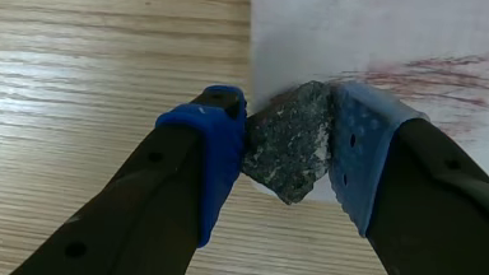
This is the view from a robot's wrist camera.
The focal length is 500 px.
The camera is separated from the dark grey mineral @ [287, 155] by 0.13 meters.
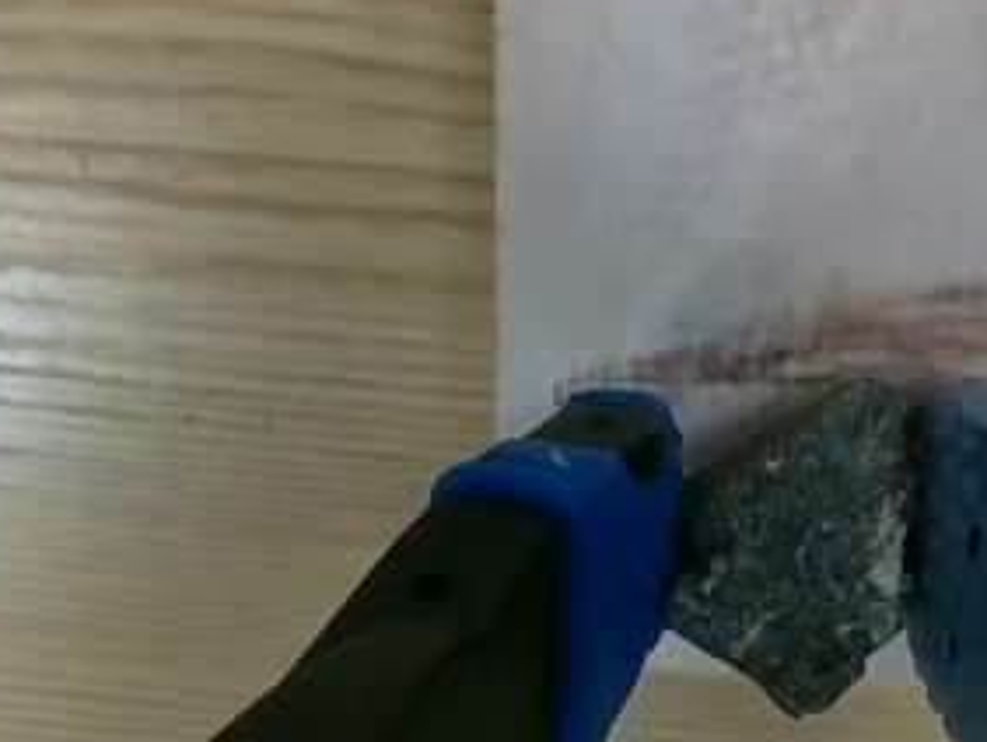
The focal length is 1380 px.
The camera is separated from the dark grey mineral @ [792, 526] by 0.13 meters.
